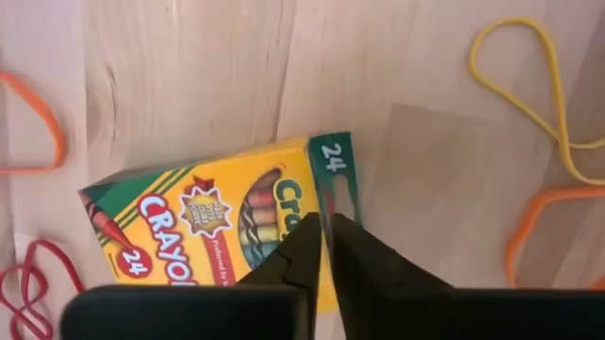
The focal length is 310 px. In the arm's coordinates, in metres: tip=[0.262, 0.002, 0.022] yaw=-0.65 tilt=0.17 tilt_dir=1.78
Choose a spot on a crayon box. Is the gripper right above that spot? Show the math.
Crayon box: at (192, 222)
Spot straight below the gripper: (331, 208)
Offset right in the picture ~ -0.053 m
Offset up in the picture ~ -0.004 m
Picture right, in the arm's axes = (cos(yaw), sin(yaw)) = (cos(-0.65), sin(-0.65)) = (0.796, -0.605)
Picture up, in the arm's axes = (-sin(yaw), cos(yaw)) = (0.605, 0.796)
Move = offset right * picture right + offset up * picture up = -0.053 * (0.796, -0.605) + (-0.004) * (0.605, 0.796) = (-0.045, 0.029) m
Target = tip + move = (0.262, 0.002) + (-0.045, 0.029) = (0.217, 0.031) m
Length of the move = sqrt((-0.045)**2 + 0.029**2) = 0.054 m
Lined up (within 0.02 m)? 0.054 >= 0.02, so no
